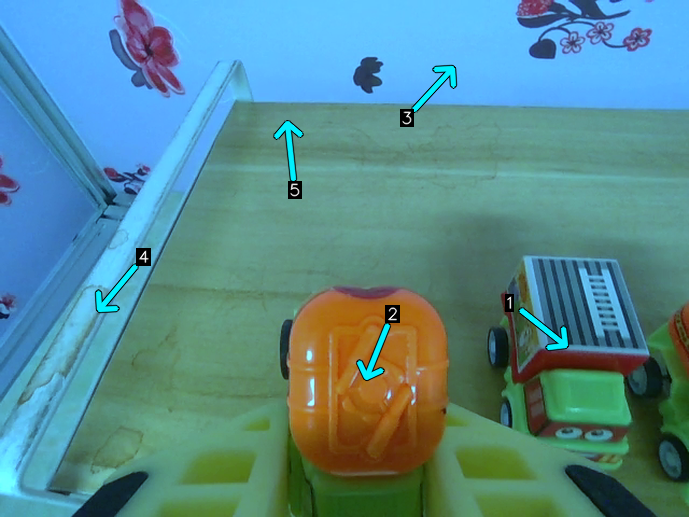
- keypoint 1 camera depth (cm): 10.2
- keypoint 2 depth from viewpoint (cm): 6.3
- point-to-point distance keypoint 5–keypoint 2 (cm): 18.7
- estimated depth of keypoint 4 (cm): 13.4
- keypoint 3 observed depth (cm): 43.2
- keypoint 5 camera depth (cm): 22.4
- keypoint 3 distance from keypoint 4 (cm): 41.3
